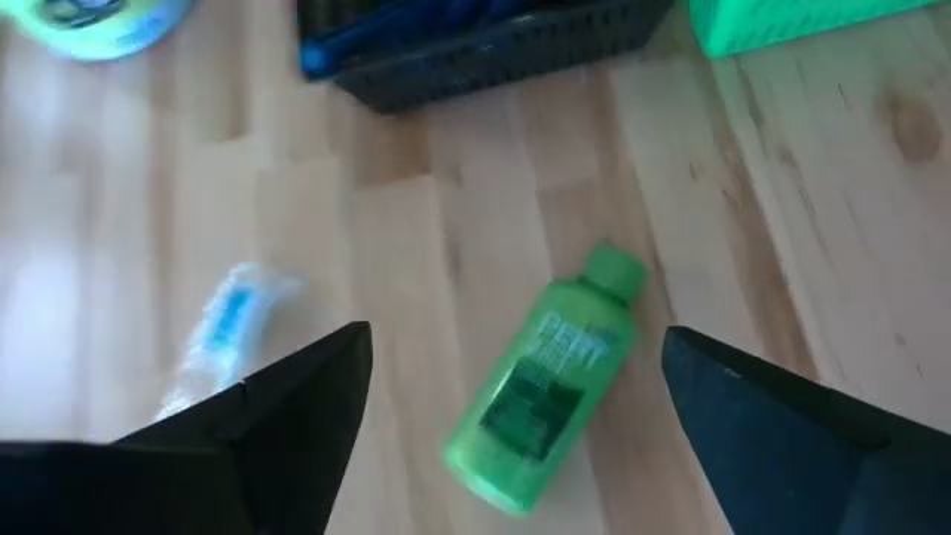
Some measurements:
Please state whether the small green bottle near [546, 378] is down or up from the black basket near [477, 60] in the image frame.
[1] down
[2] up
1

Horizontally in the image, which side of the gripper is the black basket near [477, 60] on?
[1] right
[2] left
2

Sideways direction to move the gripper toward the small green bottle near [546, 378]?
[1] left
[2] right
2

